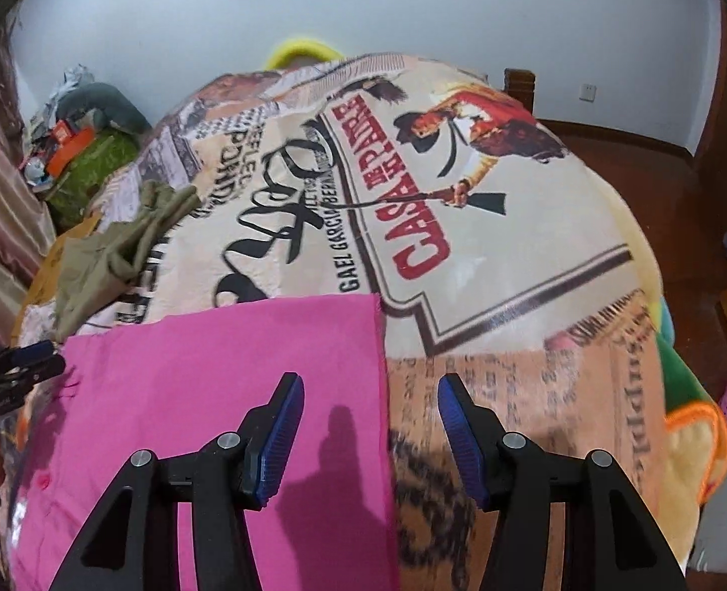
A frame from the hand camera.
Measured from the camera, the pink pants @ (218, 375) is 17.6 cm away.
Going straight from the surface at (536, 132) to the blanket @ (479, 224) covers 11.4 cm.
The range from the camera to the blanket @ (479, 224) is 19.2 cm.
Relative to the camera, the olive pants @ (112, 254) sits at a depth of 20.9 cm.
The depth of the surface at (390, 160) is 25.6 cm.
